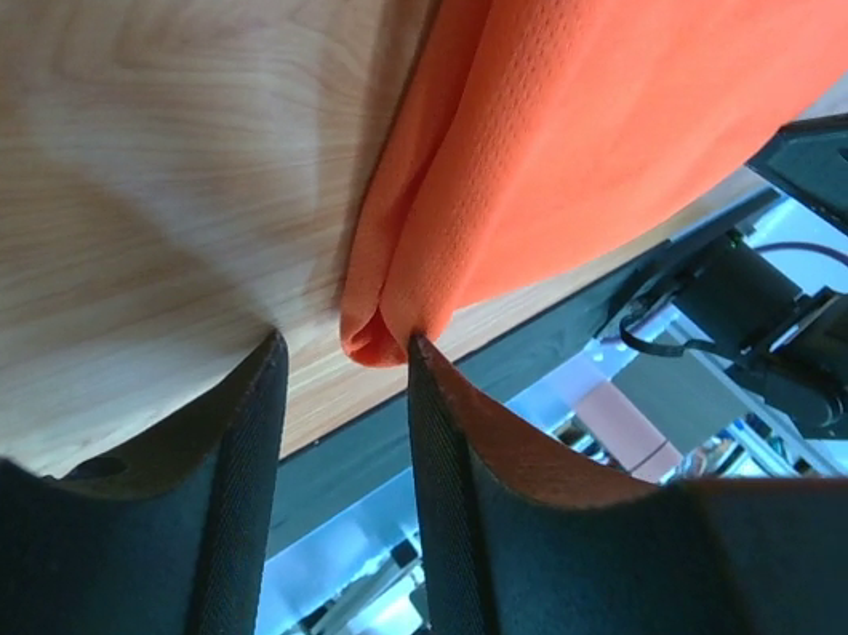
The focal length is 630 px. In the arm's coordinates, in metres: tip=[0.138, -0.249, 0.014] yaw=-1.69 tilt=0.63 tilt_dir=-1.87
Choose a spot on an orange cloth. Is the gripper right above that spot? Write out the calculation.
Orange cloth: at (634, 27)
Spot straight below the gripper: (318, 318)
Gap right in the image ≈ 0.076 m
Gap up in the image ≈ 0.056 m
Image right, in the arm's axes = (cos(yaw), sin(yaw)) = (cos(-1.69), sin(-1.69)) = (-0.119, -0.993)
Image up, in the arm's axes = (-sin(yaw), cos(yaw)) = (0.993, -0.119)
Move = gap right · image right + gap up · image up = 0.076 · (-0.119, -0.993) + 0.056 · (0.993, -0.119) = (0.047, -0.082) m
New position = tip + move = (0.138, -0.249) + (0.047, -0.082) = (0.185, -0.331) m
Length of the move = √(0.047² + (-0.082)²) = 0.095 m
Lined up (within 0.02 m)? 0.095 ≥ 0.02, so no
